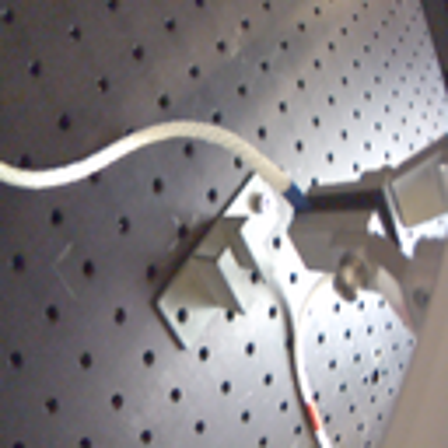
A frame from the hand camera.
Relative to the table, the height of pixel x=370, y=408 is zero centimetres.
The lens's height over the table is eighteen centimetres.
